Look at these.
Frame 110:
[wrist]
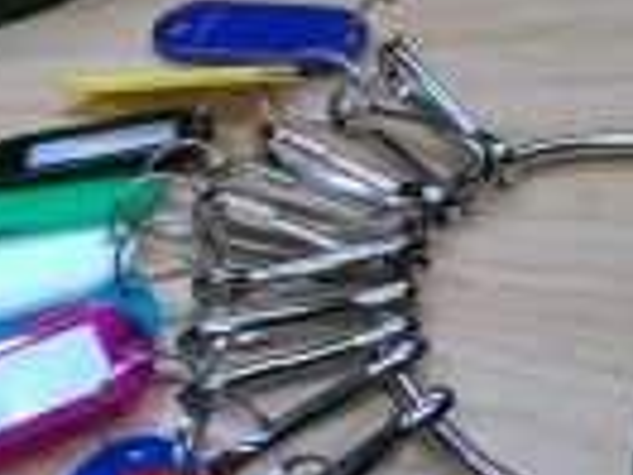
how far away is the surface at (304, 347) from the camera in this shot 6.4 inches
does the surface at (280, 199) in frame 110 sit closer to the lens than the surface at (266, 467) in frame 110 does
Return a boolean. false
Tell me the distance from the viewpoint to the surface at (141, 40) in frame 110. 9.0 inches
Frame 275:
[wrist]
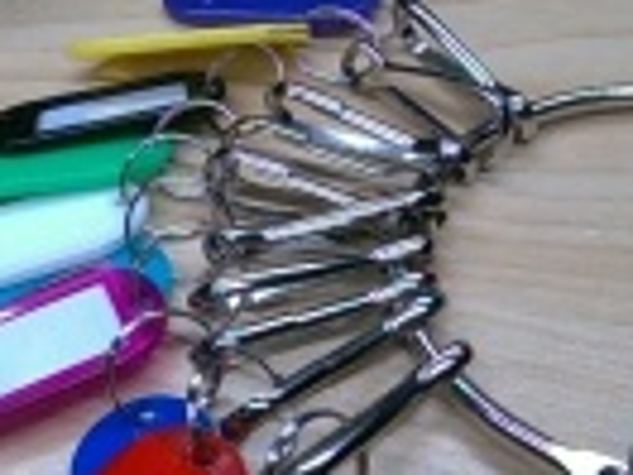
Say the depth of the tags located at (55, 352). 6.0 inches
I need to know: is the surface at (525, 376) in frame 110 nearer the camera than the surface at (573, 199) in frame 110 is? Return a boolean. true
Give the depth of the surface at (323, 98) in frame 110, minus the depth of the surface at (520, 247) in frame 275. 1.6 inches
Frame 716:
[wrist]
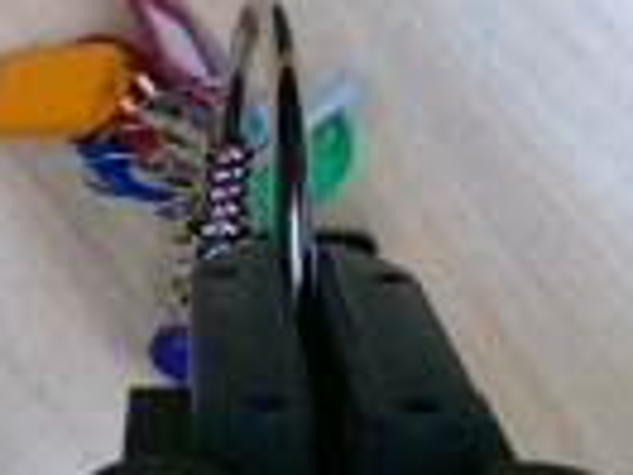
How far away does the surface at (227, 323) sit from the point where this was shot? 3.7 inches
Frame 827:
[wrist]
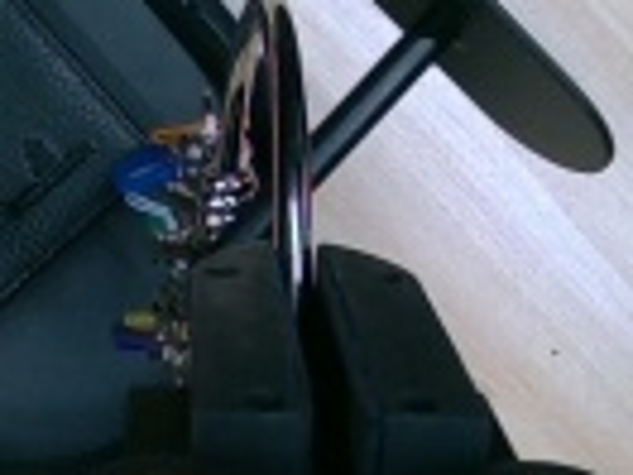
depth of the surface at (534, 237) 12.8 inches
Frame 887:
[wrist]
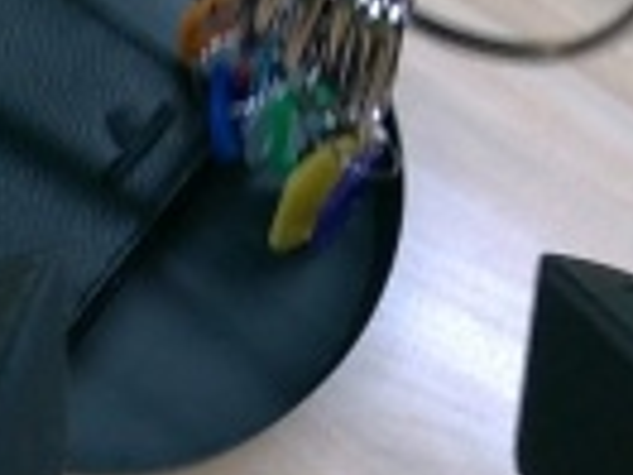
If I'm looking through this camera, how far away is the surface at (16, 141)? 10.5 inches
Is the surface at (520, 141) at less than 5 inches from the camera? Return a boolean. false
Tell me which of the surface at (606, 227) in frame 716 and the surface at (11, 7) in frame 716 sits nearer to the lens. the surface at (11, 7) in frame 716
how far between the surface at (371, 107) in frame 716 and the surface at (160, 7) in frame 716 2.2 inches
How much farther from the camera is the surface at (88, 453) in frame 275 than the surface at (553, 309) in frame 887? 1.5 inches
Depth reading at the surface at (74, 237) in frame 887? 10.3 inches
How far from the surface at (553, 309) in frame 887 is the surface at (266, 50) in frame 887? 5.8 inches
